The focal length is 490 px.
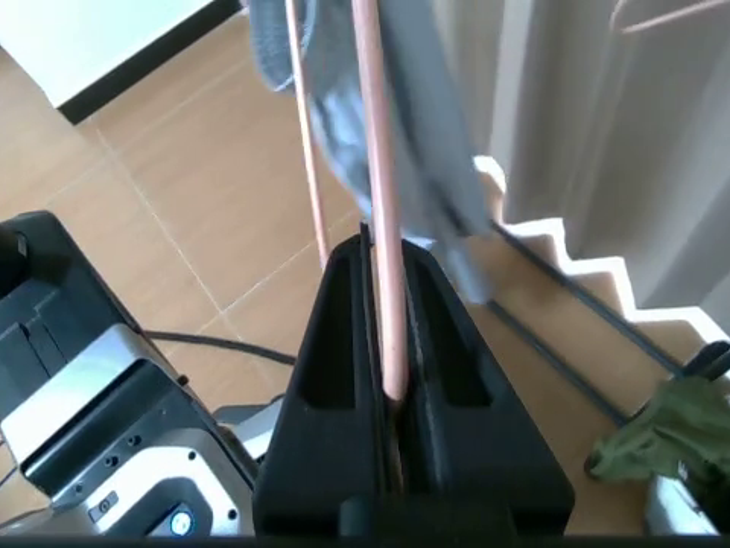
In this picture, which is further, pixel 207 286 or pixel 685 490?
pixel 207 286

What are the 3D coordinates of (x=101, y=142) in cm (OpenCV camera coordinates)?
(-98.2, -49.1, 179.7)

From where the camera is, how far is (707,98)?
681mm

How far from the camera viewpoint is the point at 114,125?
1816 mm

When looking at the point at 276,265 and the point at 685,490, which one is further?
the point at 276,265

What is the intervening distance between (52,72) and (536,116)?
1747 millimetres

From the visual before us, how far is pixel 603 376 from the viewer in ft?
3.45

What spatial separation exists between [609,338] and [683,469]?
46.9 cm

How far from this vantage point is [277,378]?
1.27 metres

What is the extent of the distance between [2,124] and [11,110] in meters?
0.07

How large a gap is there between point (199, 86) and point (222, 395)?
114.8cm

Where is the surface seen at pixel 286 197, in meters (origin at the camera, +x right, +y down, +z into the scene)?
(-0.234, -0.230, 1.479)

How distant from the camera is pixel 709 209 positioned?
33.73 inches

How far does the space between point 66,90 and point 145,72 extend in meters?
0.30

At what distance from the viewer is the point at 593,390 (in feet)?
3.42

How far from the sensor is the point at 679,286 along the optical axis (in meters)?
1.05

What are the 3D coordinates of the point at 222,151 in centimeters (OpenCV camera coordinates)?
(-47.0, -40.6, 162.3)

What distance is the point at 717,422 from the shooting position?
2.134 feet

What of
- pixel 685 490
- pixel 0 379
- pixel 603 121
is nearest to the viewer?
pixel 0 379

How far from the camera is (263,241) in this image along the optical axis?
143.8 cm

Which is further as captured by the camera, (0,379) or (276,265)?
(276,265)

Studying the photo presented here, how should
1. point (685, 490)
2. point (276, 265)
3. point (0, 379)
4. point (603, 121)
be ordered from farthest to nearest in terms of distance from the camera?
point (276, 265) > point (603, 121) > point (685, 490) > point (0, 379)

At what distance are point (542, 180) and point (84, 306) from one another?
0.94 metres
